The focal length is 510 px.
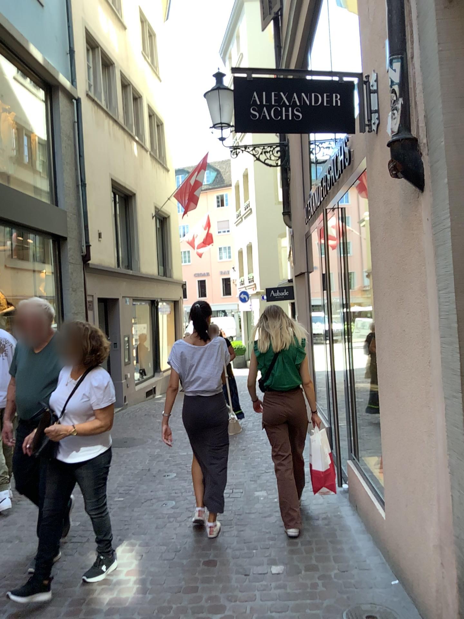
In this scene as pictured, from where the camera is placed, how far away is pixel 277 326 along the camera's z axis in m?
3.74

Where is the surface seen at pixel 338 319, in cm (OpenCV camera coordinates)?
(92, 10, 451)

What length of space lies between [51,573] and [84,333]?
148 centimetres

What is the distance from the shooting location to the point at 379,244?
2.91 m

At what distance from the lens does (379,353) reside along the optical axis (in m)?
3.04

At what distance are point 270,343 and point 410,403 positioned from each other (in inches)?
54.7

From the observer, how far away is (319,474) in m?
3.72

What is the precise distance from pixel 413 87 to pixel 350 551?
2689mm

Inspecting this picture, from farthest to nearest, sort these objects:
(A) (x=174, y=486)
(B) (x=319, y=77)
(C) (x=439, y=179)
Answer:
(A) (x=174, y=486) → (B) (x=319, y=77) → (C) (x=439, y=179)

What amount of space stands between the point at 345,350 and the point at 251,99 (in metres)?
2.49

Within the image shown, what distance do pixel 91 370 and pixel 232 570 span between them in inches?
57.7

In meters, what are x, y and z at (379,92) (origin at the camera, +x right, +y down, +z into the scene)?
(0.64, -0.95, 2.26)

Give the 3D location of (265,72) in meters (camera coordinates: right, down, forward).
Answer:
(0.17, -1.23, 2.69)

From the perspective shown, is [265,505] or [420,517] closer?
[420,517]

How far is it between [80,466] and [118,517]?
140 cm

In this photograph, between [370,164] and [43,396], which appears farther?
[43,396]

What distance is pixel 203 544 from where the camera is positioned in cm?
348

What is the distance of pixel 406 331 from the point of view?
2535mm

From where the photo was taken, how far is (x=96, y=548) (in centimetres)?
334

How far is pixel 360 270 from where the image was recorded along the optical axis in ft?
14.1

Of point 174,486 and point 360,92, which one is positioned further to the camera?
point 174,486

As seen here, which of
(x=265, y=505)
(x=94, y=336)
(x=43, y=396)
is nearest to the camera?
(x=94, y=336)

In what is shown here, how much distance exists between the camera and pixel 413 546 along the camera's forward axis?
8.33 ft
